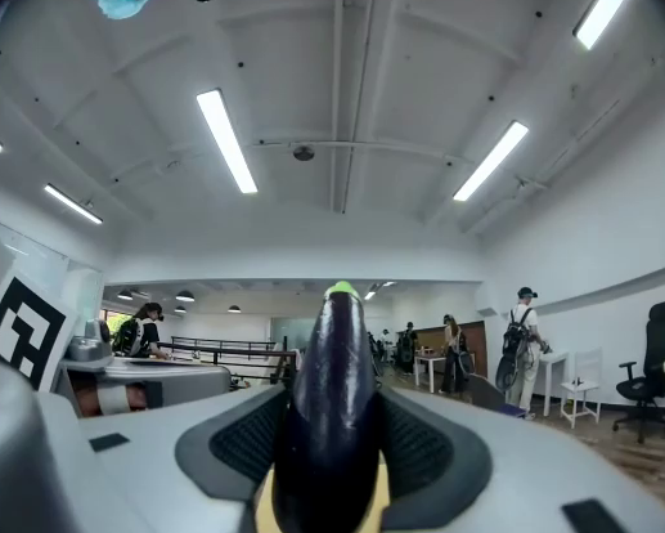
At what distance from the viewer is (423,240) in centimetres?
364.4

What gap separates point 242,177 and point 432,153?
7.355ft

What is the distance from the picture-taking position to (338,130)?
233.6 cm

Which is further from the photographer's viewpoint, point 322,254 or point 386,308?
point 386,308

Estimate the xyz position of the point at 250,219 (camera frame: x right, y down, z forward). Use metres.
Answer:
(-1.582, -0.931, 3.593)

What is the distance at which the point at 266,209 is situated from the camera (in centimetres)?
368.0

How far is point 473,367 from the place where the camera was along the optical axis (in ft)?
10.952

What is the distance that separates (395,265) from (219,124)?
10.450 ft

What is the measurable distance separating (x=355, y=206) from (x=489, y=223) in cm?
274.0

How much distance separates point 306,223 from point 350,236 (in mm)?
850

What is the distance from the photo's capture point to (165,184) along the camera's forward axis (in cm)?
296.6

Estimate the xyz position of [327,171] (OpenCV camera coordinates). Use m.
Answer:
(-0.083, -1.537, 3.040)

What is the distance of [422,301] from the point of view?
6084 mm

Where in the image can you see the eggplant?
[332, 437]

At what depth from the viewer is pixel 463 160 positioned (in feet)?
6.539

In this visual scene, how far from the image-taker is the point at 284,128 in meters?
2.330

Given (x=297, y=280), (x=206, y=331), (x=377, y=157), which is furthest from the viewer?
(x=206, y=331)

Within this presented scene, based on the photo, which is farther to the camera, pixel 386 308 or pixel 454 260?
pixel 386 308
